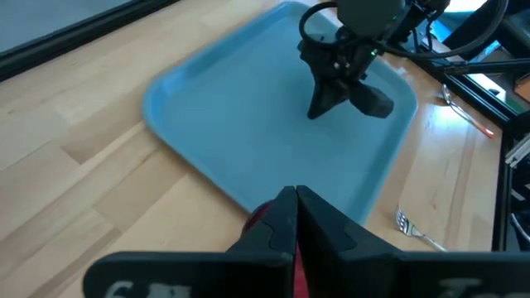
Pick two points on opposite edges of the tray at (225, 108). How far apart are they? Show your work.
True size ~ 35.6 cm
Opposite edges: (201, 52), (381, 185)
Size in pixels = sqrt((381 - 201)**2 + (185 - 52)**2) = 224 px
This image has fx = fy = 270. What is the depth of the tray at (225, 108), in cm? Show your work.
Depth = focal length * true size / size in pixels = 270 * 35.6 / 224 = 42.9 cm
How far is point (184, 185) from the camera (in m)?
0.341
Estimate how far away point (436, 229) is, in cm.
44.2
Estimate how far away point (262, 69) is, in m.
0.473
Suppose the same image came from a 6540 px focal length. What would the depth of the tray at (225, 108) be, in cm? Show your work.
Depth = focal length * true size / size in pixels = 6540 * 35.6 / 224 = 1039.4 cm
